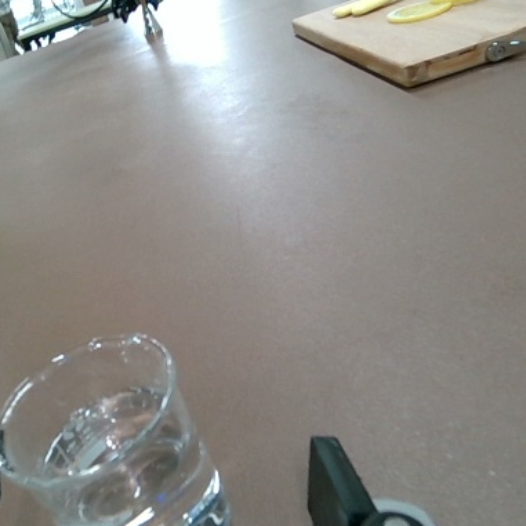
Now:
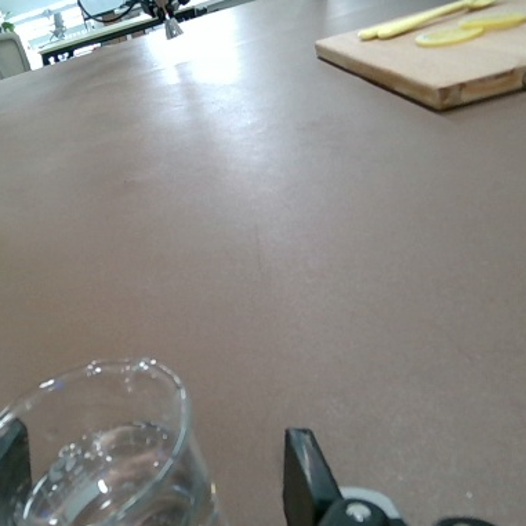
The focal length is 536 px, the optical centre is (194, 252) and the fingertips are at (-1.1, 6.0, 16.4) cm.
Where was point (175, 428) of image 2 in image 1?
[164, 389]
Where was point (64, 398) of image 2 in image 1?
[71, 370]
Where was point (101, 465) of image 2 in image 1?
[107, 426]
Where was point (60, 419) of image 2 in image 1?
[69, 388]
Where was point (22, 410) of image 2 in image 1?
[38, 381]
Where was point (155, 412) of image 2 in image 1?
[148, 378]
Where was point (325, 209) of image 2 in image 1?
[300, 188]
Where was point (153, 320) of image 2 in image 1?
[146, 301]
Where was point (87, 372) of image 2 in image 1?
[89, 347]
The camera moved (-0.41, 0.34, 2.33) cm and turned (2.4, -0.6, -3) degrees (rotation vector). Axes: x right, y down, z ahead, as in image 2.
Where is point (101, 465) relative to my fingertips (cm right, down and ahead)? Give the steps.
In image 1: (107, 426)
Lens distortion: small
Without the rotation = (107, 426) rotated by (-2.4, 0.6, 3) degrees = (102, 446)
Shift in y = 446 − 465 = -19 px
Pixels from centre = 446 − 252 = 194 px
Depth = (focal length × move down − pixels from centre × move ahead) ÷ shift = (536 × 0.34 − 194 × 2.33) ÷ (-19) = (182.24 − 452.02) ÷ (-19) = -269.78 ÷ (-19) = 14.2 cm
Right of the camera = (x − centre x) × depth ÷ focal length = (101 − 194) × 14.2 ÷ 536 = -2.5 cm
Down from the camera = (y − centre y) × depth ÷ focal length = (465 − 252) × 14.2 ÷ 536 = 5.6 cm
From the fingertips = (right, down, depth) − fingertips = (-2.5, 5.6, 14.2) − (-1.1, 6.0, 16.4) = (-1.4, -0.4, -2.2) cm
Between the fingers? yes
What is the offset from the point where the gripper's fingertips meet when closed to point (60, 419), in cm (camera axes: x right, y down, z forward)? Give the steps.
In image 1: (69, 388)
Lens distortion: small, but the shift is too small to rely on once the turn is undone
Depth by eye ≈ 14.8 cm
Right of the camera = (x − centre x) × depth ÷ focal length = (60 − 194) × 14.8 ÷ 536 = -3.7 cm
Down from the camera = (y − centre y) × depth ÷ focal length = (419 − 252) × 14.8 ÷ 536 = 4.6 cm
From the fingertips = (right, down, depth) − fingertips = (-3.7, 4.6, 14.8) − (-1.1, 6.0, 16.4) = (-2.6, -1.4, -1.6) cm
Between the fingers? maybe
